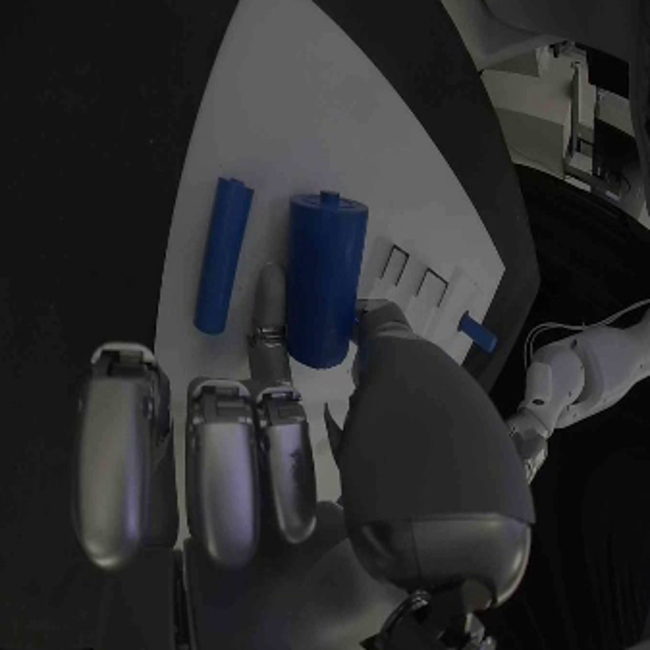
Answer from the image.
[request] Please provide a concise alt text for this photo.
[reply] A metallic robotic hand reaches toward blue cylinders on a pale surface in a dimly lit setting.
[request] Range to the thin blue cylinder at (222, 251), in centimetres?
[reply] 9.4 cm
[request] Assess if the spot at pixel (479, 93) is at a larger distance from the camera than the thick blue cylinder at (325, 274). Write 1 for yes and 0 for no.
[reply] 1
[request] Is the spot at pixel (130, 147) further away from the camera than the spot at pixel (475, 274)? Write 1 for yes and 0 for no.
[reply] 0
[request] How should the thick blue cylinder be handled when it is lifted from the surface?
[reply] It should be gripped firmly around its curved side and kept steady so that it does not roll or slip.
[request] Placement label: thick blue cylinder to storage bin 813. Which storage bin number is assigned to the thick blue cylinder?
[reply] Storage bin 813.
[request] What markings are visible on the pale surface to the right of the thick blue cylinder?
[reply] Dark rectangular outlines are visible there.
